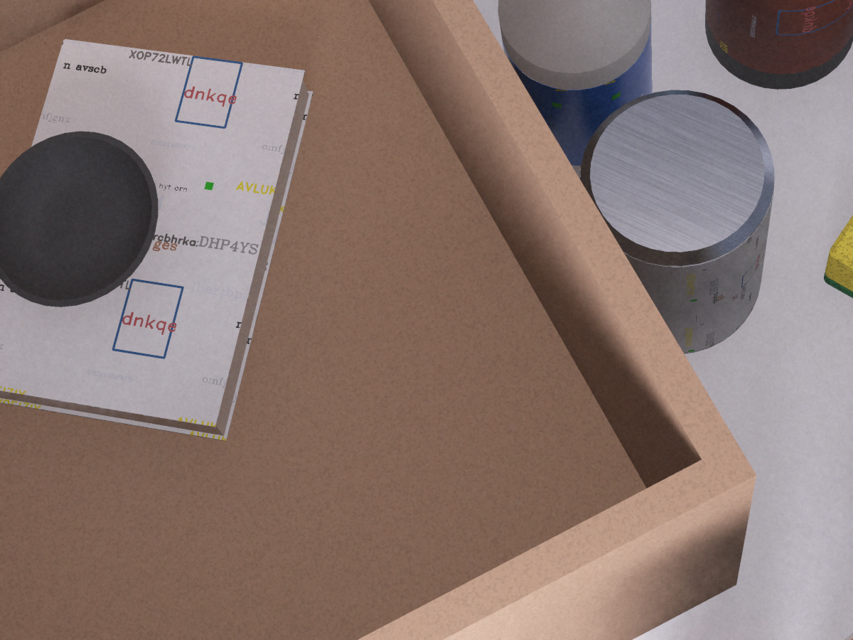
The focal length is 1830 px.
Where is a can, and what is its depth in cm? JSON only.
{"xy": [686, 207], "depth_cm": 69.3}
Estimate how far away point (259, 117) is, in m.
0.825
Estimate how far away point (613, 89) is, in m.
0.748
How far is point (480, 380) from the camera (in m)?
0.792
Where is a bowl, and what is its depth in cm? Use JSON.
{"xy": [74, 218], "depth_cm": 81.2}
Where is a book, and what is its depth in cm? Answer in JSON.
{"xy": [196, 253], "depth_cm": 80.5}
